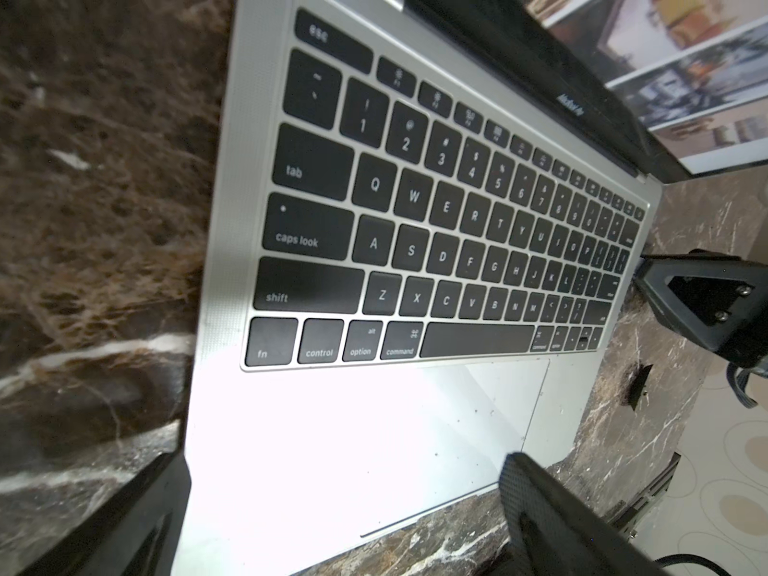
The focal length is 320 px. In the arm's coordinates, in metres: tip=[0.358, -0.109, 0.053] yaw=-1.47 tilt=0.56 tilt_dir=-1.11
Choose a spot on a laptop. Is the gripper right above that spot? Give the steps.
Laptop: at (440, 178)
Where the gripper would land: (299, 407)
Offset right in the image: about 0.062 m
Offset up in the image: about 0.078 m
Image right, in the arm's axes = (cos(yaw), sin(yaw)) = (cos(-1.47), sin(-1.47)) = (0.101, -0.995)
Image up, in the arm's axes = (-sin(yaw), cos(yaw)) = (0.995, 0.101)
Move = offset right * image right + offset up * image up = 0.062 * (0.101, -0.995) + 0.078 * (0.995, 0.101) = (0.084, -0.054) m
New position = tip + move = (0.358, -0.109) + (0.084, -0.054) = (0.442, -0.163) m
Distance to move = sqrt(0.084^2 + (-0.054)^2) = 0.100 m
Lined up (within 0.02 m)? 0.100 >= 0.02, so no
